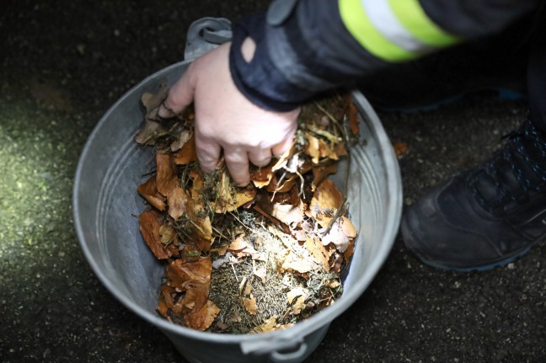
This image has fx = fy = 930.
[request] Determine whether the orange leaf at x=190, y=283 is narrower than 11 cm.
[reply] yes
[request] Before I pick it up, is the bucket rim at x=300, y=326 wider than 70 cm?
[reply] no
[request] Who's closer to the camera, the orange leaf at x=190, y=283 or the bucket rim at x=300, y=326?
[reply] the bucket rim
